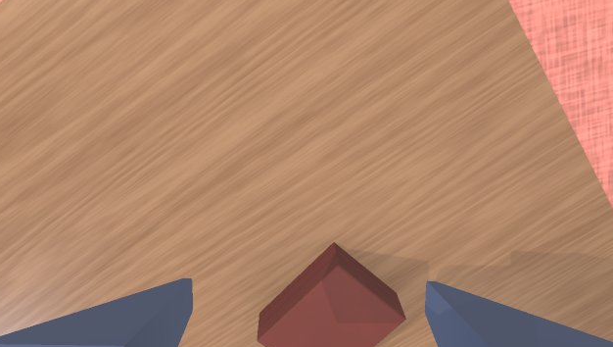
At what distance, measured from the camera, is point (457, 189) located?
229 millimetres

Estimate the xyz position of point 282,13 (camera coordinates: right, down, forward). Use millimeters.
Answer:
(-11, -73, 192)

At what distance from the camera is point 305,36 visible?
0.197 m

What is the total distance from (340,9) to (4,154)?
17.9 cm

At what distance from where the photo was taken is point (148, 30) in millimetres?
193

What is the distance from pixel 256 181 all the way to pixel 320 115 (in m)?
0.048

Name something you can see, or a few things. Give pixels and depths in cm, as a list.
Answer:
- box (329,316): 22.6 cm

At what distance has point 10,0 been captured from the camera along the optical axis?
186mm

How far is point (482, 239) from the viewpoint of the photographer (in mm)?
241

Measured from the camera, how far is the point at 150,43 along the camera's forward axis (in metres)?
0.195

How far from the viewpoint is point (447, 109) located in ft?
0.696

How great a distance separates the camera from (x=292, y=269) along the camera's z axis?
0.243 m

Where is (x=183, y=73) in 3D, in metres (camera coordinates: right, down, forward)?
(-0.058, -0.048, 0.201)
